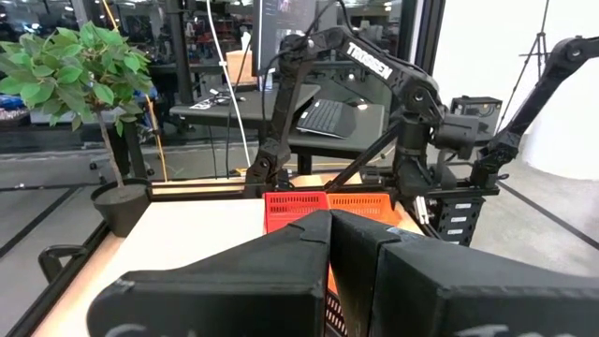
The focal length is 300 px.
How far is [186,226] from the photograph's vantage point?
494 millimetres

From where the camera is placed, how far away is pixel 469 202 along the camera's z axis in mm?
913

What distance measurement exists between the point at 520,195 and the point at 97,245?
10.637 ft

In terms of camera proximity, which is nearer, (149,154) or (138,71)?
(138,71)

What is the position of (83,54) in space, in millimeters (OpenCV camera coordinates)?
(-355, -190, 487)

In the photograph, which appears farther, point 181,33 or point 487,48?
point 487,48

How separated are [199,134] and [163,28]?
3.588 ft

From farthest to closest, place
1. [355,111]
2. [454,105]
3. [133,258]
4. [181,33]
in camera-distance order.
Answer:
[454,105], [355,111], [181,33], [133,258]

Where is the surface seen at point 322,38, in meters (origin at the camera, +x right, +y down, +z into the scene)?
(0.038, -0.251, 0.572)

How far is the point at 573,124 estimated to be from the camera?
2.96m

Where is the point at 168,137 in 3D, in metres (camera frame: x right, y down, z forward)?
(-1.478, -0.377, 3.326)

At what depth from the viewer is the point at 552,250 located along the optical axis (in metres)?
2.06

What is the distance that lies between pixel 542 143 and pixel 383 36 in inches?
81.24

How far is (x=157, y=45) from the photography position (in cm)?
303.5

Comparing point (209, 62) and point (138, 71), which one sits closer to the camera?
point (138, 71)

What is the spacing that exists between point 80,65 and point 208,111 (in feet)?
2.04

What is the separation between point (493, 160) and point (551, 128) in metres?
3.12

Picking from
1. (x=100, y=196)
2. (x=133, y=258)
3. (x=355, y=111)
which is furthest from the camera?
(x=355, y=111)

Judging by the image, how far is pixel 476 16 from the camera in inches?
125.50

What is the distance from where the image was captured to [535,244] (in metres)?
2.12

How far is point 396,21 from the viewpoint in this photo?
3.13 metres

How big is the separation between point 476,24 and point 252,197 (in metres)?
3.58

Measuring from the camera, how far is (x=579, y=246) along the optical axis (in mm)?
2111
